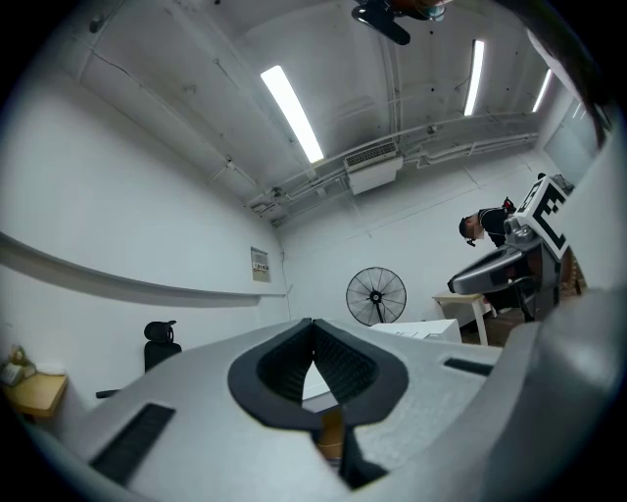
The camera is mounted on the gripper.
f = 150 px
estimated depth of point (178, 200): 129 centimetres
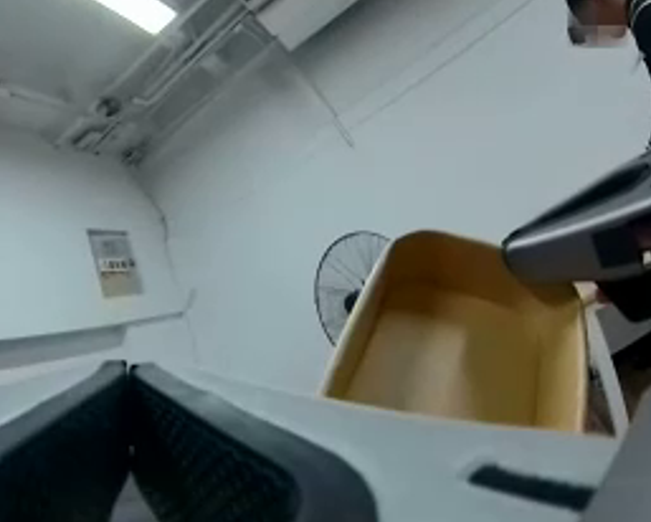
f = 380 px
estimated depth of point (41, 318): 195 centimetres
